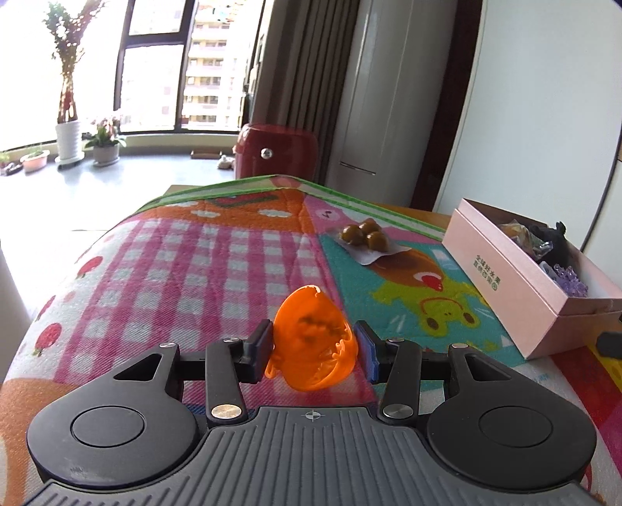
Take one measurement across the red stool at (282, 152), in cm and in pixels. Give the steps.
Real size ≈ 24.7 cm
Endpoints: (234, 151), (318, 153)
Size in the image = sqrt((318 - 234)^2 + (153 - 151)^2) = 84 px
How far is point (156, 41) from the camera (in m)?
1.83
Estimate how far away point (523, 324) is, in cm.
19.3
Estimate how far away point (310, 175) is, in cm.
87.1
